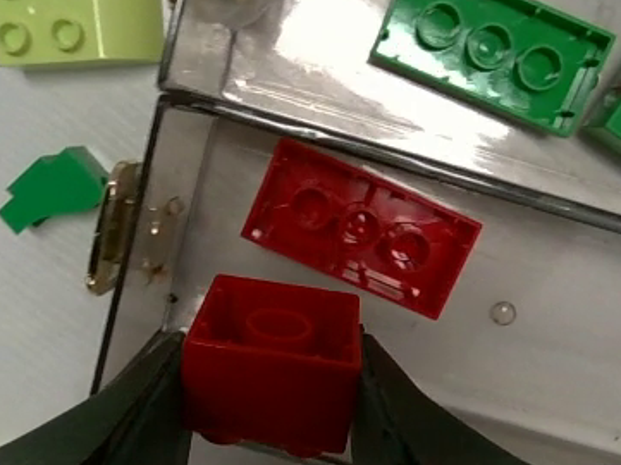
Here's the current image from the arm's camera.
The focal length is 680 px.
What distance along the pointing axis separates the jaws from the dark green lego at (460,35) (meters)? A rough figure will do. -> 0.10 meters.
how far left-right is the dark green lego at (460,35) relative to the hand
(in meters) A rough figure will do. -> 0.05 meters right.
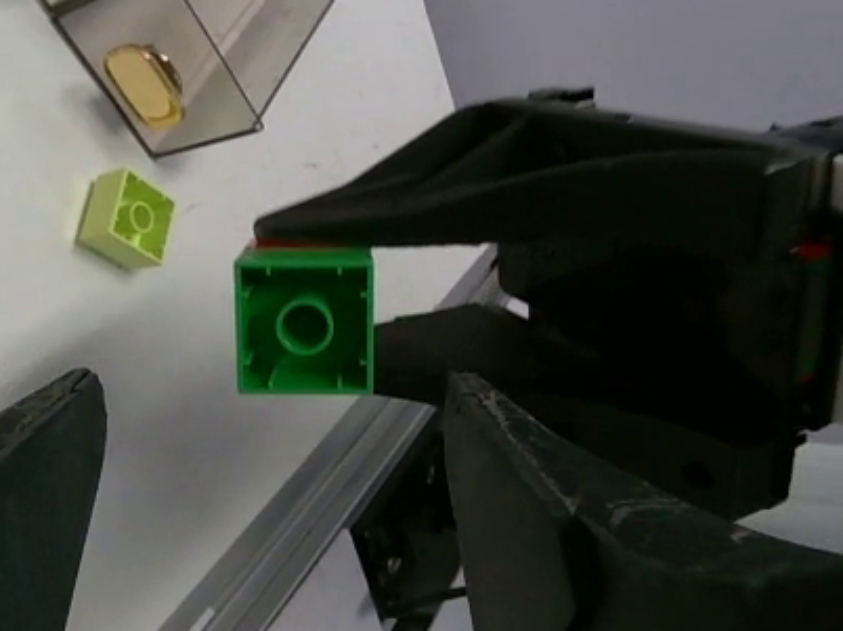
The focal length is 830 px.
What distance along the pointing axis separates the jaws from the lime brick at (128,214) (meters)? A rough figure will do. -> 0.17 meters.
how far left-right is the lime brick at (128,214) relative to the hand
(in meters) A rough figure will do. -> 0.07 meters left.
